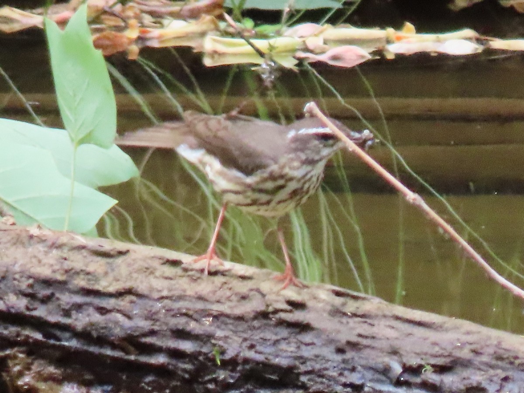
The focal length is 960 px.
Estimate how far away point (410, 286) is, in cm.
59.8
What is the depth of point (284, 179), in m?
0.540
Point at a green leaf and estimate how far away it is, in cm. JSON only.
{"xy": [81, 83], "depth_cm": 53.2}
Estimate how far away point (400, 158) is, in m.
0.724
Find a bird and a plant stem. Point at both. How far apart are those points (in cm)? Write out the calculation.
Bird: at (261, 165), depth ≈ 54.2 cm
Plant stem: at (72, 187), depth ≈ 54.2 cm
Difference in the image plane ≈ 10.7 cm
Depth difference = 54.2 - 54.2 = 0.0 cm
Total distance = √(difference in the image plane² + depth difference²) = √(10.7² + 0.0²) = 10.7 cm
